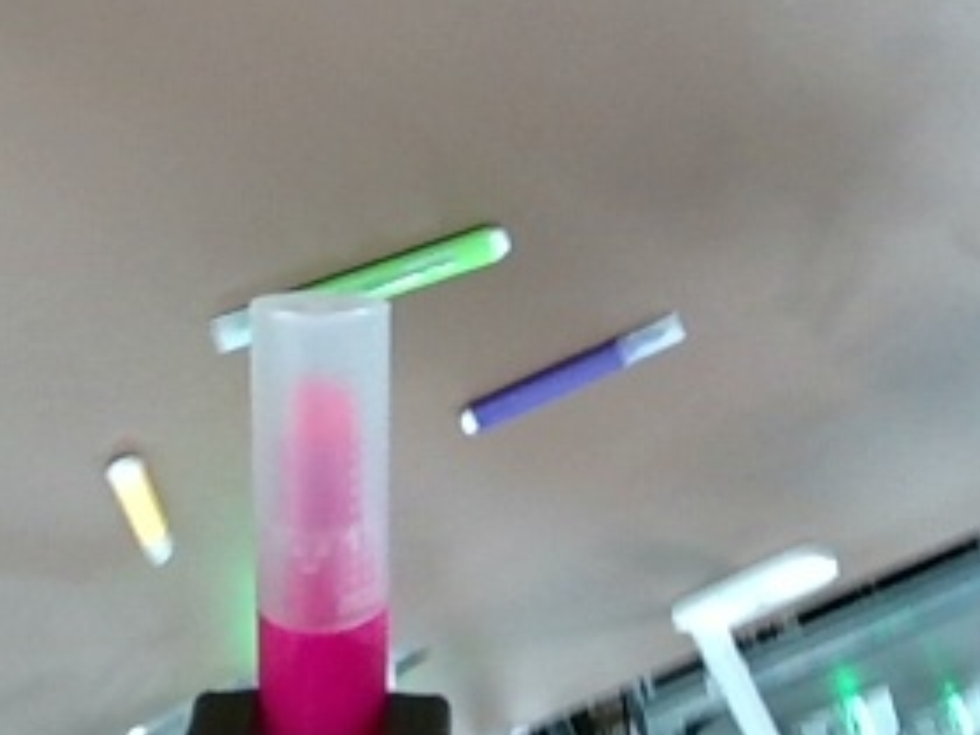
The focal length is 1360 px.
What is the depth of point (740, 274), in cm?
73.0
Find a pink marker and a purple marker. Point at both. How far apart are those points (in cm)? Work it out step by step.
Pink marker: pixel (316, 348), depth ≈ 15.0 cm
Purple marker: pixel (544, 386), depth ≈ 75.8 cm
Gap across the image ≈ 10.7 cm
Depth gap = 75.8 - 15.0 = 60.8 cm
Straight-line distance = √(gap across the image² + depth gap²) = √(10.7² + 60.8²) = 61.7 cm
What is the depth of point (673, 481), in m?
1.033
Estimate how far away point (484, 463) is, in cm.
86.4
